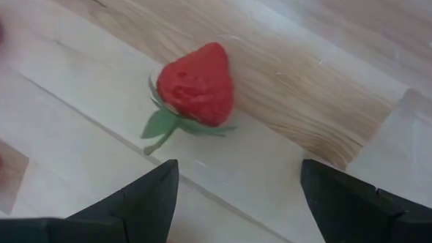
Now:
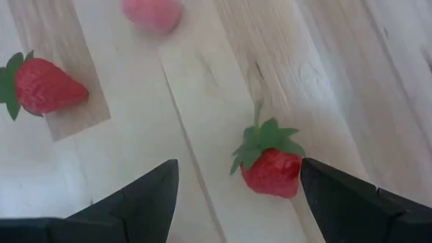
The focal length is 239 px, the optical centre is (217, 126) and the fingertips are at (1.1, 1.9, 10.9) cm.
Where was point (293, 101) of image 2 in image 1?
[164, 9]
